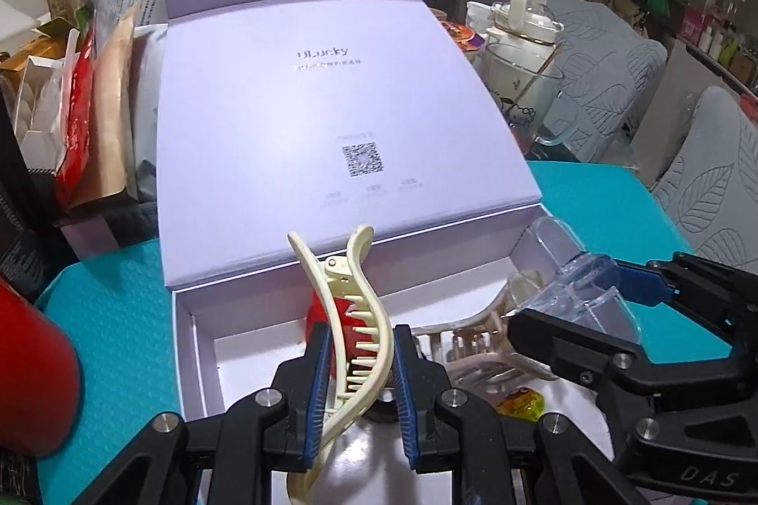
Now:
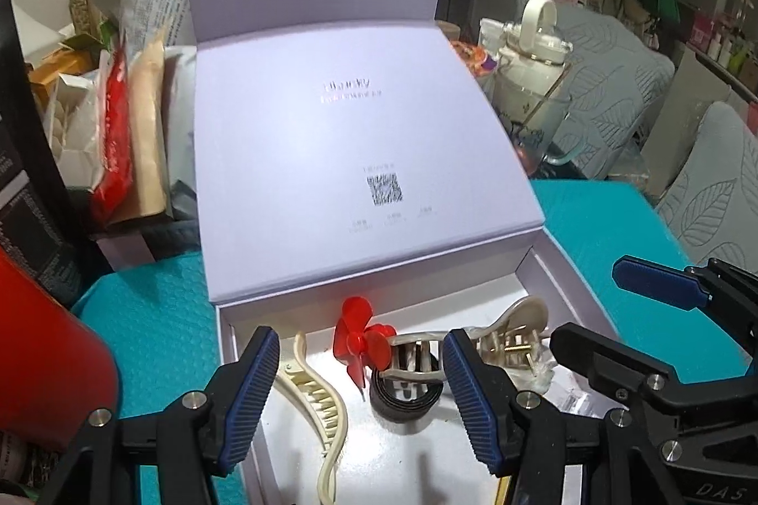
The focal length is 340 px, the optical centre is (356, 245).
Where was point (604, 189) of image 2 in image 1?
[598, 172]
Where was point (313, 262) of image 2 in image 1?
[281, 241]
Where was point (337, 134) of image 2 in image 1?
[311, 103]
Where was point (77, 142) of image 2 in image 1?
[43, 123]
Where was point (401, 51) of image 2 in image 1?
[383, 22]
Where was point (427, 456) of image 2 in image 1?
hidden
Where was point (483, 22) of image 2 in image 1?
[471, 4]
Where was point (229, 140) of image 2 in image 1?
[194, 112]
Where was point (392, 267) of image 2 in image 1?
[369, 245]
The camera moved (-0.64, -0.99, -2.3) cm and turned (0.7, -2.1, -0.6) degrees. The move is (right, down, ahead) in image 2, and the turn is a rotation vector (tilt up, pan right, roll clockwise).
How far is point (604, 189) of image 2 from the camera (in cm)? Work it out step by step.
In image 1: (598, 172)
Lens distortion: too large to triangulate
Estimated depth: about 32.1 cm
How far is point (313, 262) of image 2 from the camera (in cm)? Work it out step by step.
In image 1: (281, 241)
Lens distortion: small
Without the rotation = (281, 241) rotated by (-0.7, 2.1, 0.6) degrees = (294, 244)
Shift in x = 294 - 313 = -19 px
Pixels from centre = 294 - 356 = -62 px
Depth = (focal length * move right - pixels from centre * move ahead) / shift = (340 * (-0.64) - (-62) * (-2.3)) / (-19) = (-217.6 - 142.6) / (-19) = -360.2 / (-19) = 19.0 cm
